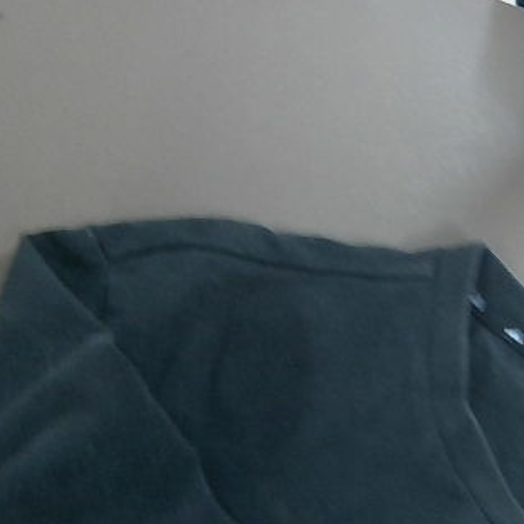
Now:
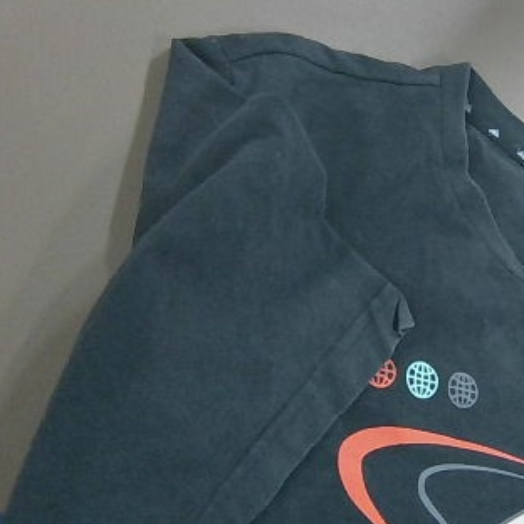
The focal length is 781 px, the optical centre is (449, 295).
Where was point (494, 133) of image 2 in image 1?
[514, 336]
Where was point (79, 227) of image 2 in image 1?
out of view
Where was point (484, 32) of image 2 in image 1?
[513, 193]
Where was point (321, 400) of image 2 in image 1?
out of view
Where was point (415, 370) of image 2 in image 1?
out of view
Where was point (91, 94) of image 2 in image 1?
out of view
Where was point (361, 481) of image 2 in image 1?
out of view
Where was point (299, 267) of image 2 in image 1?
out of view
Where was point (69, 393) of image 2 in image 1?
out of view
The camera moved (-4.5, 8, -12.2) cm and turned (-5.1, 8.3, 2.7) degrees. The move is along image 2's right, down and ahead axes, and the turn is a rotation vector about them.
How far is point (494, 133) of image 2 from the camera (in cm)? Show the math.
In image 1: (514, 336)
Lens distortion: small
Without the rotation = (514, 336) rotated by (5.1, -8.3, -2.7) degrees = (401, 266)
Disparity in y = 266 - 133 = 133 px
Pixels from centre = 266 - 295 = -29 px
Depth = (focal length · move down - pixels from centre · move ahead) / disparity = (781 · 8 - (-29) · (-12.2)) / 133 = (6248 - 353.8) / 133 = 5894.2 / 133 = 44.3 cm
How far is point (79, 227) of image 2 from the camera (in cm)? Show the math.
In image 1: out of view, so can't triangulate
Estimated depth ≈ 30.6 cm
